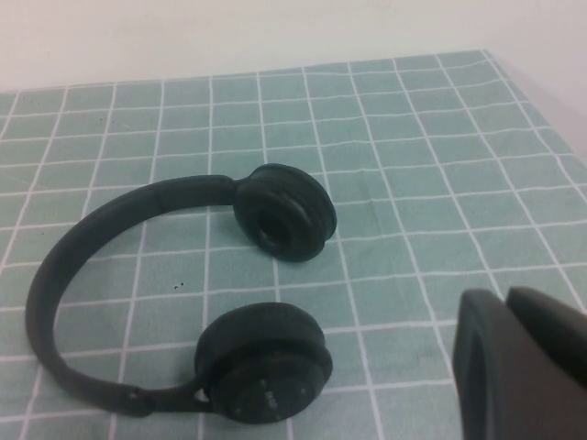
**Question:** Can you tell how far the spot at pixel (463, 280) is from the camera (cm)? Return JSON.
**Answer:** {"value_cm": 37.7}

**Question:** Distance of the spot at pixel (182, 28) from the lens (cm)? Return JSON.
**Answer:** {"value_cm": 56.5}

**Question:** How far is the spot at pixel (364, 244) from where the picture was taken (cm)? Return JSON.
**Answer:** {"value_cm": 40.4}

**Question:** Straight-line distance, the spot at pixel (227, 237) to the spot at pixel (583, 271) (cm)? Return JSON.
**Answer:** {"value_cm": 24.9}

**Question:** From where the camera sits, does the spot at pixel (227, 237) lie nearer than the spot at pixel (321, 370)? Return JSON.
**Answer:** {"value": false}

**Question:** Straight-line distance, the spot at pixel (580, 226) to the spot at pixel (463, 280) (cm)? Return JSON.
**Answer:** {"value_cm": 10.9}

